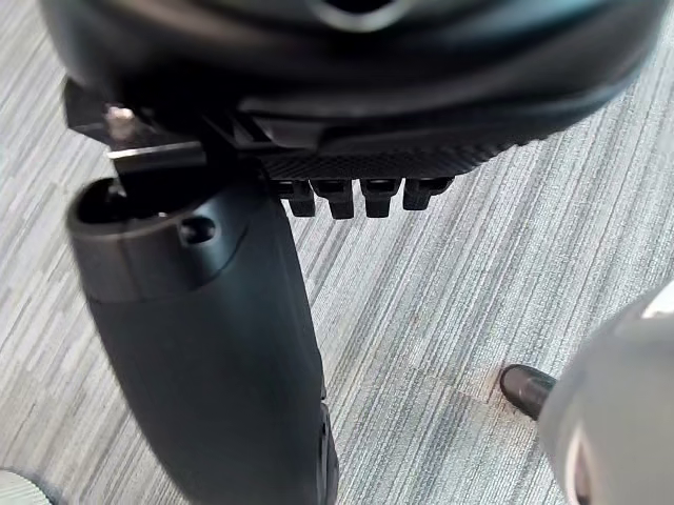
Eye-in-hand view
Tell me how far into the scene the spot at (301,350) sits, measured from the camera. [meters]
Answer:
About 0.062 m from the camera.
When you look at this picture and think about how far things are from the camera, which would you say is nearer, the spot at (483,399) or the spot at (321,248)?
Answer:
That's the spot at (483,399).
Assess if the spot at (538,470) is at a larger distance from the camera than the spot at (623,173). (Y/N)
Answer:
N
